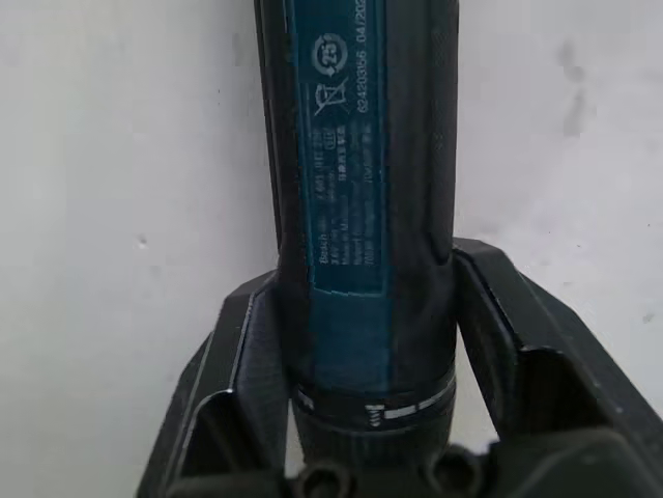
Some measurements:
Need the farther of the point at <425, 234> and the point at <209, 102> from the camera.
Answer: point at <209, 102>
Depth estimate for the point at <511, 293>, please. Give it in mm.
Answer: 67
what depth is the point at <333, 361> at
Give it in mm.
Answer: 78
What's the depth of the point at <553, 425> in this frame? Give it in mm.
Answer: 62
